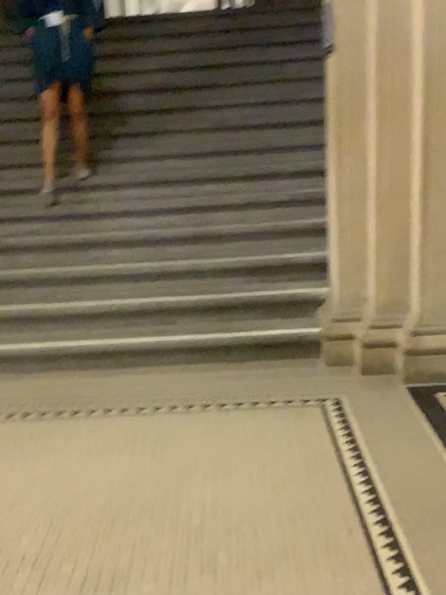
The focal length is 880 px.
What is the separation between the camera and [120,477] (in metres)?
3.37

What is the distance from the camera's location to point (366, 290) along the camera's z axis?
4.51 metres

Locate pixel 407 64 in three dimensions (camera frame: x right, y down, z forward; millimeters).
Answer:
(858, -1082, 4213)

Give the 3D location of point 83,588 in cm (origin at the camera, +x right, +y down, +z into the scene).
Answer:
(-41, 87, 255)

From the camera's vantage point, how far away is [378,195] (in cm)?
441

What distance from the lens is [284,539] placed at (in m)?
2.80

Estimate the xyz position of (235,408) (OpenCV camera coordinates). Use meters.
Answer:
(0.06, 0.52, 4.05)

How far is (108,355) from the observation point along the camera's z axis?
4.94m

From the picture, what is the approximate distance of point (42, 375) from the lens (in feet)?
15.3

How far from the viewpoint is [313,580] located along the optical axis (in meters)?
2.54

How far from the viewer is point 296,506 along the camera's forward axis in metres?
3.03

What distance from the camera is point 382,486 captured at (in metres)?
3.15
